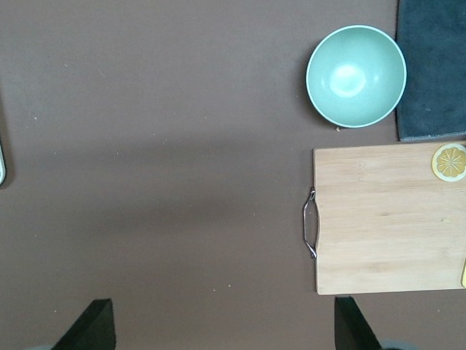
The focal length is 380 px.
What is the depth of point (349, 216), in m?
0.580
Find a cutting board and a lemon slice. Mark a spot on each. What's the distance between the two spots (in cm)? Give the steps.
Cutting board: at (395, 224), depth ≈ 58.1 cm
Lemon slice: at (451, 163), depth ≈ 55.9 cm
Offset in the image plane ≈ 12.2 cm
Depth offset = 58.1 - 55.9 = 2.2 cm
Total distance = √(offset in the image plane² + depth offset²) = √(12.2² + 2.2²) = 12.4 cm
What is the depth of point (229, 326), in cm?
62.5
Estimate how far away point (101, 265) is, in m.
0.607
